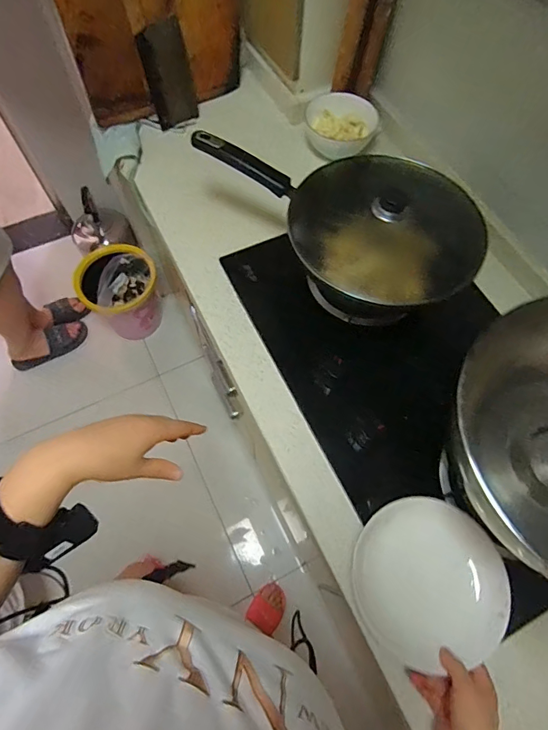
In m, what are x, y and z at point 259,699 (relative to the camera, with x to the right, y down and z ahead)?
(-0.010, 0.231, 0.291)

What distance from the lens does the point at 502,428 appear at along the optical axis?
53.5 cm

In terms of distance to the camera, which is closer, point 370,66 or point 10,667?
point 10,667

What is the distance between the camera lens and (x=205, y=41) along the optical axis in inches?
36.96

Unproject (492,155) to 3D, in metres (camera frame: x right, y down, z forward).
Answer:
(0.468, -0.447, 0.900)

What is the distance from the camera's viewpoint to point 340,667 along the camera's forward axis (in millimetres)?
1099

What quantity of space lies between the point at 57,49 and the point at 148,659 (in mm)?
1939

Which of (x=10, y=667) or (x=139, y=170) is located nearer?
(x=10, y=667)

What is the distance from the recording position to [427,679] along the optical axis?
51.8 centimetres

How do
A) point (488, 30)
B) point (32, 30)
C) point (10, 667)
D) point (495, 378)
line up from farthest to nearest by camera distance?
1. point (32, 30)
2. point (488, 30)
3. point (495, 378)
4. point (10, 667)

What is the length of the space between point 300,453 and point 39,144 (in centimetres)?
179.3

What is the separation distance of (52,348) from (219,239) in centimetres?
112.3

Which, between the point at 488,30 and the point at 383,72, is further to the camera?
the point at 383,72

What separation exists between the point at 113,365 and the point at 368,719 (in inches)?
57.21

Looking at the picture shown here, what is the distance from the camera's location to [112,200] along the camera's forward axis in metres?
1.938

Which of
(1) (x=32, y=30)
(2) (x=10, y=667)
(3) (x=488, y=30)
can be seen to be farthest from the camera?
(1) (x=32, y=30)

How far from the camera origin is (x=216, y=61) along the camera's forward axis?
975 mm

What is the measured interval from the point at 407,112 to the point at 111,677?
109.8cm

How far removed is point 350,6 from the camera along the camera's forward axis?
828 millimetres

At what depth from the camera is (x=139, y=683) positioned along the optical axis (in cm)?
25.6

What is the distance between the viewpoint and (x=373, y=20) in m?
0.852

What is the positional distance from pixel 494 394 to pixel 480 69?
710mm

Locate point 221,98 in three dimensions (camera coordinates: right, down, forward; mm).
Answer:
(-127, -653, 1032)
